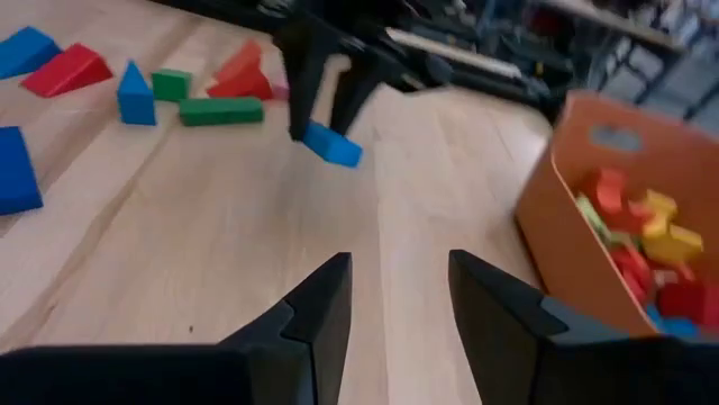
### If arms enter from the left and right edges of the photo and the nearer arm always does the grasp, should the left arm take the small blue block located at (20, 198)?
yes

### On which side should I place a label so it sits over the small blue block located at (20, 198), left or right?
left

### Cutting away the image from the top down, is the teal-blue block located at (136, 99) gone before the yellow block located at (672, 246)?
yes

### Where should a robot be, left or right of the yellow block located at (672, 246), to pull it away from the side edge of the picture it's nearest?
left

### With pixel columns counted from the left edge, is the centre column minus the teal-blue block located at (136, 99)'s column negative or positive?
positive

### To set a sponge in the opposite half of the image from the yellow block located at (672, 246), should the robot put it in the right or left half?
left

